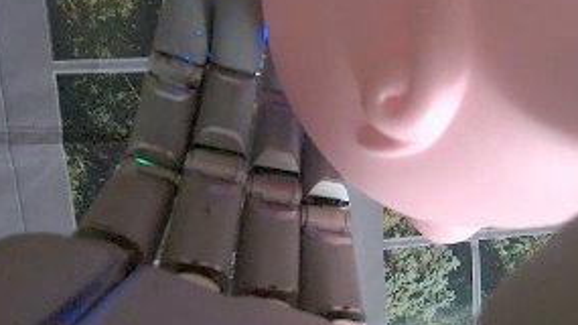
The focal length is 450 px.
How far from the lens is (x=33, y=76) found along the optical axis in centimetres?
48.3

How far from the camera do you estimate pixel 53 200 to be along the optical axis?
0.49 meters

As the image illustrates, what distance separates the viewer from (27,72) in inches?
18.97

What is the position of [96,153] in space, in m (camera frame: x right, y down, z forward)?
(-0.192, -0.007, 0.489)

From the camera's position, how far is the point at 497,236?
1.736ft

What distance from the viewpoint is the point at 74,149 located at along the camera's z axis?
48.9 cm

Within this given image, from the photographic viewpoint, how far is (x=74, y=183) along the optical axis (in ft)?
1.61

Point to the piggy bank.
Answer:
(540, 3)

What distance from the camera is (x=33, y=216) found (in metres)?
0.49

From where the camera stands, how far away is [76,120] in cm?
48.7
